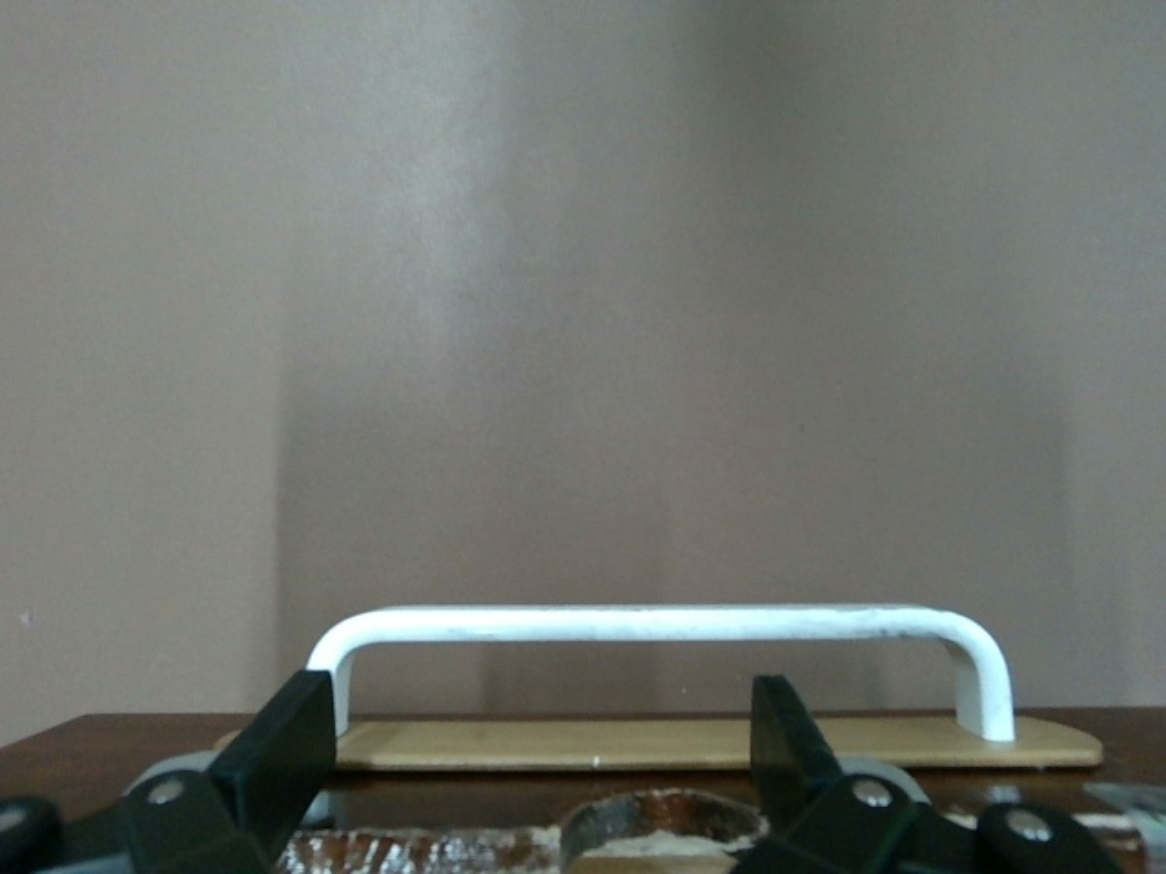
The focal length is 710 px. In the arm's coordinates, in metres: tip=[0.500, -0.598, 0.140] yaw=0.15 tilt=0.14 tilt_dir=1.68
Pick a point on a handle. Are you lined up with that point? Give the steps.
Handle: at (981, 669)
Spot straight below the gripper: (564, 605)
Gap right in the picture ≈ 0.101 m
Gap up in the picture ≈ 0.008 m, after correcting for the viewing angle (in raw pixels, the point is below the landing spot)
Picture right, in the arm's axes = (cos(yaw), sin(yaw)) = (cos(0.15), sin(0.15)) = (0.989, 0.149)
Picture up, in the arm's axes = (-sin(yaw), cos(yaw)) = (-0.149, 0.989)
Move = gap right × picture right + gap up × picture up = 0.101 × (0.989, 0.149) + 0.008 × (-0.149, 0.989) = (0.099, 0.023) m
Goal = tip + move = (0.500, -0.598) + (0.099, 0.023) = (0.599, -0.575) m
Distance to move = √(0.099² + 0.023²) = 0.102 m
Lined up (within 0.02 m)? 0.102 ≥ 0.02, so no
